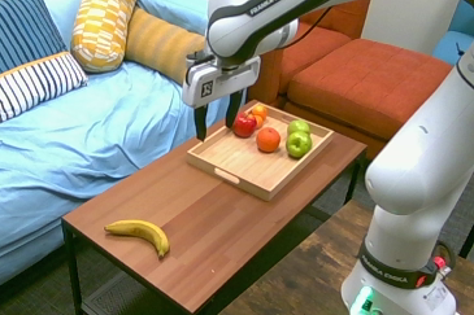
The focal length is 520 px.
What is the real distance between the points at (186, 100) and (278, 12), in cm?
28.7
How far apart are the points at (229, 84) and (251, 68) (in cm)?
6.9
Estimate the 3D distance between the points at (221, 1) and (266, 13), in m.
0.162
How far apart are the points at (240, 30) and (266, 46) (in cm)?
7.4
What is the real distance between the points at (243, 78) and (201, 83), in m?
0.130
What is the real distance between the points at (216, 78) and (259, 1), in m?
0.247
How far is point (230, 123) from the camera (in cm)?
115.2
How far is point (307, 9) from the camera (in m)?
0.763
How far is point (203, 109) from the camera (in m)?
1.052
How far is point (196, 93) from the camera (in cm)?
100.3
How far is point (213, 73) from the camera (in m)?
1.010
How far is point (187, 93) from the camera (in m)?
1.009
